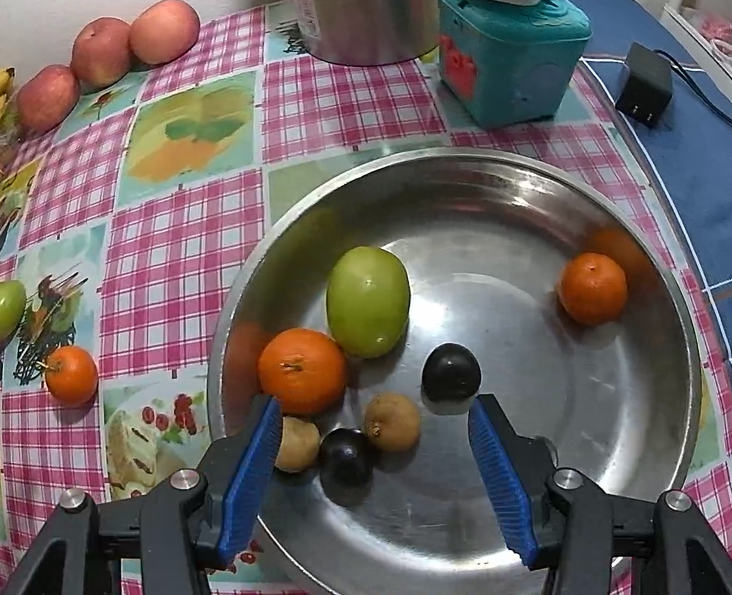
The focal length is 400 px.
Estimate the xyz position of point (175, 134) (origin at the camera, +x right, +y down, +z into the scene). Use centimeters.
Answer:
(-15.0, -12.8, 26.9)

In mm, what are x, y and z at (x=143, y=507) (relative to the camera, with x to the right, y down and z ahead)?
(-44, 41, 62)

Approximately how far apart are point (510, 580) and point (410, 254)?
0.174m

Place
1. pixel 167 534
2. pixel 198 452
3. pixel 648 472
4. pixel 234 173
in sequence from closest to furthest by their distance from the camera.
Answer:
pixel 167 534
pixel 648 472
pixel 198 452
pixel 234 173

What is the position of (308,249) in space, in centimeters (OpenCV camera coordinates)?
(-2.9, -2.4, 19.9)

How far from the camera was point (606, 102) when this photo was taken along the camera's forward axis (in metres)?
0.248

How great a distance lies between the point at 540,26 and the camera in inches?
6.42

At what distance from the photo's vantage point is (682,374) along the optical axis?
0.147 meters

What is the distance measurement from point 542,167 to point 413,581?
21.4 cm

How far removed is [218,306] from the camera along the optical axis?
21.5cm

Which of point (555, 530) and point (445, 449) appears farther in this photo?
point (445, 449)

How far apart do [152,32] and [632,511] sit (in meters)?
0.451

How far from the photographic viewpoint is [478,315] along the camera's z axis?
19.9 cm

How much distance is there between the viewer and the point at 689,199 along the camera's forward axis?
0.691 feet

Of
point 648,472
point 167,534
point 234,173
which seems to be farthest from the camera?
point 234,173

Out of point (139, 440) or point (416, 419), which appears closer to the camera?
point (416, 419)

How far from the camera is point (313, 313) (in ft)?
0.669

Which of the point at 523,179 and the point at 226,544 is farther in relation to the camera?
the point at 523,179

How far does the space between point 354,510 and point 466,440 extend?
0.208ft

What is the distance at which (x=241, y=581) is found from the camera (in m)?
0.160

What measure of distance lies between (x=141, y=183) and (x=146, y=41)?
0.170 m

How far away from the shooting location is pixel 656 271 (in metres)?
0.164

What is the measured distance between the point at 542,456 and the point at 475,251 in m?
0.145
